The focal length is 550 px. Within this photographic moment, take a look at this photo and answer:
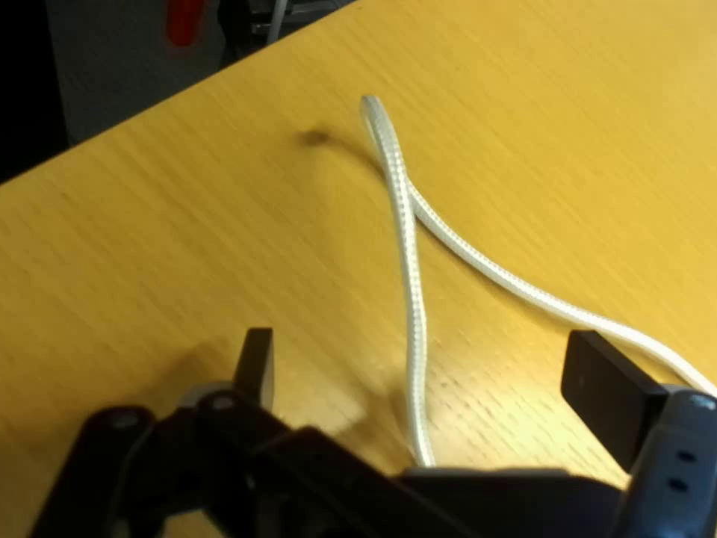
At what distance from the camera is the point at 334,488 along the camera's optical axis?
0.272ft

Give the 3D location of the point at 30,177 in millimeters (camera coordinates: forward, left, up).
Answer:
(168, 105, 29)

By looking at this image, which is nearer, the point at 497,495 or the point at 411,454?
the point at 497,495

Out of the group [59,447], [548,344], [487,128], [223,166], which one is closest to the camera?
[59,447]

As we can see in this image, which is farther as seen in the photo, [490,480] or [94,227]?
[94,227]

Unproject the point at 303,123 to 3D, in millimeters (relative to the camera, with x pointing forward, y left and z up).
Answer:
(212, 22, 57)

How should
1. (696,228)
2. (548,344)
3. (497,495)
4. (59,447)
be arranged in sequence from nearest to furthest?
(497,495) < (59,447) < (548,344) < (696,228)

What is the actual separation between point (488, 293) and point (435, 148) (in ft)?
0.211

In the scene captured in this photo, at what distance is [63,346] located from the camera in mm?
156

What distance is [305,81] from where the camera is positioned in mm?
219

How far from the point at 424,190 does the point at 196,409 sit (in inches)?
5.61

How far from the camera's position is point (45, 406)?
0.150 m

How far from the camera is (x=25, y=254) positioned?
6.30 inches

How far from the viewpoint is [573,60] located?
283 millimetres

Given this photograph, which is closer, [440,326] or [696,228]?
[440,326]

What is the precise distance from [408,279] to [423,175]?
0.055 m

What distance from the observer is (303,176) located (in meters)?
0.205

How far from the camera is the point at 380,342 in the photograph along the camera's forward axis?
0.644 feet

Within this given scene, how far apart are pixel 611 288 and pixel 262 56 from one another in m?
0.176

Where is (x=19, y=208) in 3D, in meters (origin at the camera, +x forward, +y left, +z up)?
(0.164, 0.105, 0.019)

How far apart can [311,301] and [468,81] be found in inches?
5.18

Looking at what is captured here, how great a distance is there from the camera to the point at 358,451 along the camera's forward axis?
0.180 metres

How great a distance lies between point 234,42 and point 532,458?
0.234 m
